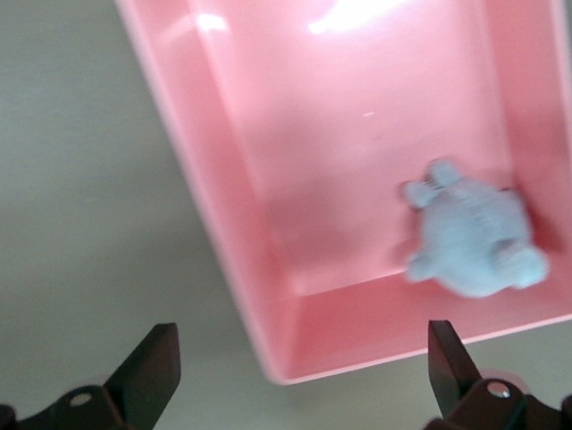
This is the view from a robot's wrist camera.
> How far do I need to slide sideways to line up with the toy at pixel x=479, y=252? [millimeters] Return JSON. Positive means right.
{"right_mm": 120}
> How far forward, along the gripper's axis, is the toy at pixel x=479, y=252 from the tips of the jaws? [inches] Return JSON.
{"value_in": 5.7}
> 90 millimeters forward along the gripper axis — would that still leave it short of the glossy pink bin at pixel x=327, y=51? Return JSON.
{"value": true}
